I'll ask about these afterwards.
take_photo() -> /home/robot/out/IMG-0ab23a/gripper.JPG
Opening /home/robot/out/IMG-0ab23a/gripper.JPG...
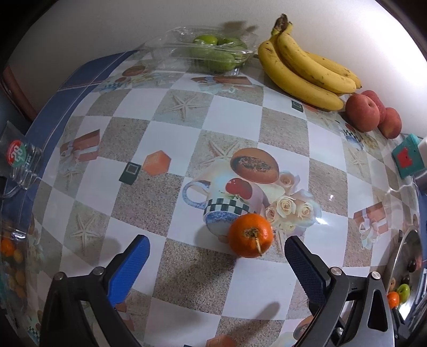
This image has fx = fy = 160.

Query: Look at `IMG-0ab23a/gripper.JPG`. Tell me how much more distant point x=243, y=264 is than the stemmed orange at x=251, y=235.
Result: From the camera, point x=243, y=264 is more distant than the stemmed orange at x=251, y=235 by 0.021 m.
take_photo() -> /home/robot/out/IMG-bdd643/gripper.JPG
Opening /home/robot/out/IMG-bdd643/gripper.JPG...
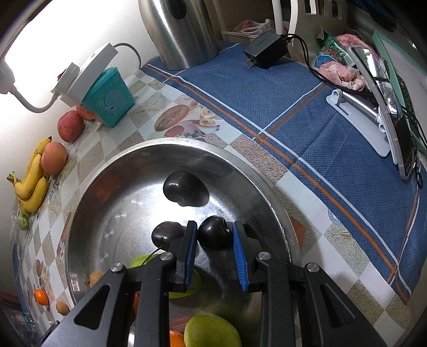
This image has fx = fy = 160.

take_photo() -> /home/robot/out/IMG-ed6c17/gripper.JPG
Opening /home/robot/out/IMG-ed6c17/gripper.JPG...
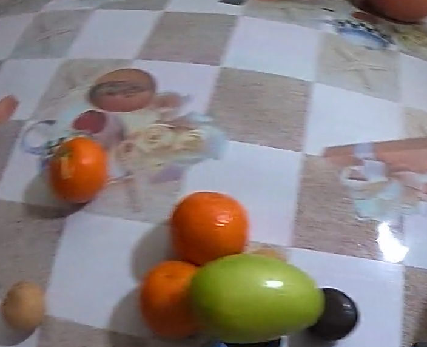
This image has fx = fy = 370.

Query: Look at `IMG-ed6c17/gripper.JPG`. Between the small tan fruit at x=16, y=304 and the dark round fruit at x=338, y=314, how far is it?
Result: The segment joining the dark round fruit at x=338, y=314 and the small tan fruit at x=16, y=304 has a length of 0.164 m.
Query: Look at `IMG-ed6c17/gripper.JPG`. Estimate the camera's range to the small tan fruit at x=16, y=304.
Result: The camera sees the small tan fruit at x=16, y=304 at a depth of 0.166 m.
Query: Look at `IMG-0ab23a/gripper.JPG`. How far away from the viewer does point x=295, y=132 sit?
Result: Along the camera's viewing axis, point x=295, y=132 is 0.185 m out.
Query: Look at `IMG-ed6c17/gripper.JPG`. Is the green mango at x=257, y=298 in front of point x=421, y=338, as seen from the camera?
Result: Yes
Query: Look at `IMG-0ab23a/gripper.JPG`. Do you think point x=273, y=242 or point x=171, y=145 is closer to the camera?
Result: Of point x=273, y=242 and point x=171, y=145, the one in front from the camera's view is point x=273, y=242.
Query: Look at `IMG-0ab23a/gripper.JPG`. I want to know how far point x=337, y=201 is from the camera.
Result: Point x=337, y=201 appears at a camera distance of 0.158 m.
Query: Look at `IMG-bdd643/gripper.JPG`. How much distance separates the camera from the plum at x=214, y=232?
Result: The distance from the camera to the plum at x=214, y=232 is 0.113 m.
